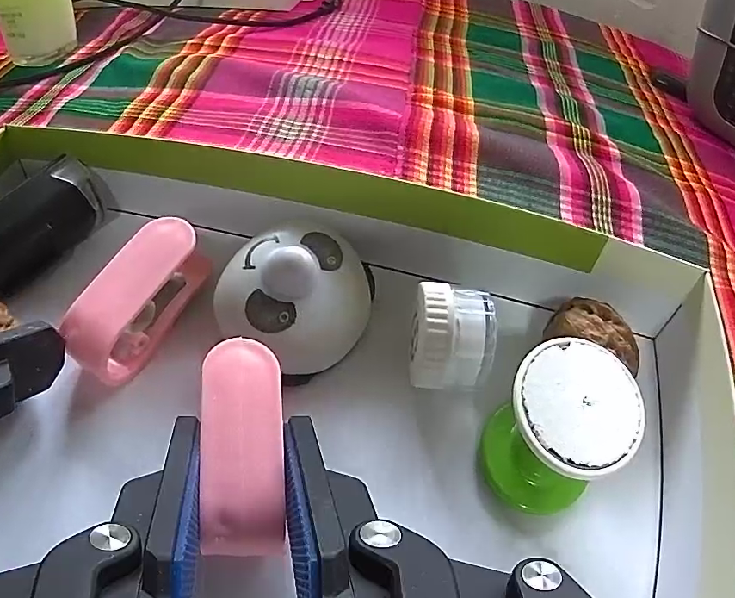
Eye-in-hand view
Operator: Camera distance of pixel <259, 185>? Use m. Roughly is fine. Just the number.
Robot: 0.15
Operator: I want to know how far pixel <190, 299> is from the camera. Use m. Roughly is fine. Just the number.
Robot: 0.15
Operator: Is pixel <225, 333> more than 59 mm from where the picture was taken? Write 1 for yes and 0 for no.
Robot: 1
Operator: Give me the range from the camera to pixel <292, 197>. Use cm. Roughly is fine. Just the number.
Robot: 15
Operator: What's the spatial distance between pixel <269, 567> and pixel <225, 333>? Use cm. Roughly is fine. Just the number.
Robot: 6
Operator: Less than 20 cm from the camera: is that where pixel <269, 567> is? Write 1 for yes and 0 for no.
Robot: 1
